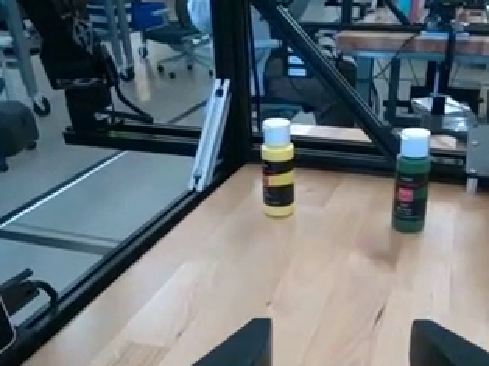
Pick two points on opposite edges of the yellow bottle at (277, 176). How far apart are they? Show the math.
Real size ≈ 10.2 cm
Endpoints: (277, 119), (277, 217)
Size in pixels = 217 - 119 = 98 px
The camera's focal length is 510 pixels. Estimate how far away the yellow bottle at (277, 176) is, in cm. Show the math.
Depth = focal length * real size / size in pixels = 510 * 10.2 / 98 = 53.1 cm
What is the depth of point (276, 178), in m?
0.521
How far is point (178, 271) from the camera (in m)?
0.454
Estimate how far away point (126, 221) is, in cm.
233.7
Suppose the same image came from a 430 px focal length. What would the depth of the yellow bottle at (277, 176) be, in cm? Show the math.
Depth = focal length * real size / size in pixels = 430 * 10.2 / 98 = 44.8 cm
